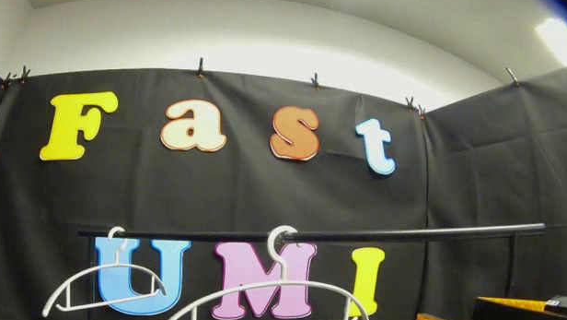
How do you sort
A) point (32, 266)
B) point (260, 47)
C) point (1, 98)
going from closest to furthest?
point (32, 266) < point (1, 98) < point (260, 47)

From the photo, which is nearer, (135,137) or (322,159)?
(135,137)

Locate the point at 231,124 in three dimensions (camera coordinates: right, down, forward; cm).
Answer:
(-19.2, -15.4, 111.5)

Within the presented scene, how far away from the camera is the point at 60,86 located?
0.947 meters

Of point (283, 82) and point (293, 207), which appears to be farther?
point (283, 82)

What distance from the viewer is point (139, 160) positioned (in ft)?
3.114

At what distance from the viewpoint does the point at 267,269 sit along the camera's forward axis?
929 mm

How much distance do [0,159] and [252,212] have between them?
102.3cm

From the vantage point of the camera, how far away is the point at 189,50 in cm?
126.7

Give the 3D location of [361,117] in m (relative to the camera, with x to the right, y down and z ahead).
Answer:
(0.364, -0.229, 1.319)

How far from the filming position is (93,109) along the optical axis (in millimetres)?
954

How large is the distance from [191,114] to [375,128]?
79.2cm

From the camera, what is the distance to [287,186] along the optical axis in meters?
1.085

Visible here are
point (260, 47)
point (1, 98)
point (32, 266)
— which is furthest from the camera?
point (260, 47)

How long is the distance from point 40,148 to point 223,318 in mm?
985

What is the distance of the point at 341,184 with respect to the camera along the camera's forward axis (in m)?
1.152

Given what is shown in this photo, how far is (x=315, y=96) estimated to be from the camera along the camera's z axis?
1.290 metres

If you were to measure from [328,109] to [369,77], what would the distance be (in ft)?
1.449

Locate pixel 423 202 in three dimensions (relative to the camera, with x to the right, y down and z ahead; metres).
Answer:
(0.651, 0.171, 1.227)

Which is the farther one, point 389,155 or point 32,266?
point 389,155

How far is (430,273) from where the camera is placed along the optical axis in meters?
1.087

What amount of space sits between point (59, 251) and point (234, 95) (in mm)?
948

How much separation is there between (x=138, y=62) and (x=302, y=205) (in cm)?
98.9
